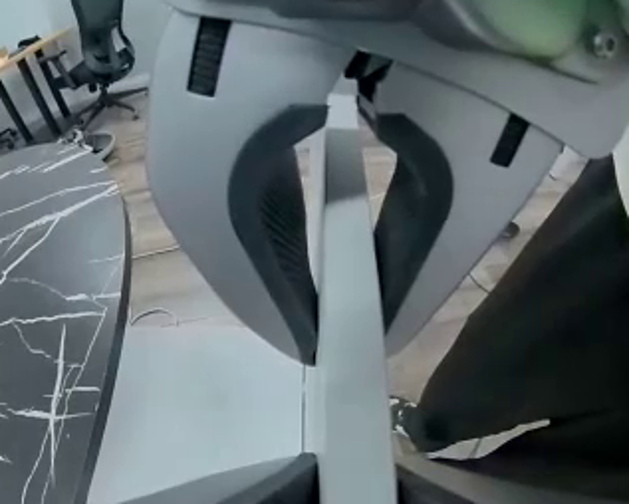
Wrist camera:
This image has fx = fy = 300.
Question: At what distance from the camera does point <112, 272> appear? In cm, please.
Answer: 26.2cm

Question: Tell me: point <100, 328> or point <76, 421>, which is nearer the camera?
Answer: point <76, 421>

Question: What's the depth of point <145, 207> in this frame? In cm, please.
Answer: 137.7cm

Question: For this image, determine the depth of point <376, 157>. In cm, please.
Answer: 160.6cm

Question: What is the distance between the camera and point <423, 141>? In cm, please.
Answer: 11.4cm

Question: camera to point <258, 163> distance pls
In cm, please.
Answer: 11.7cm

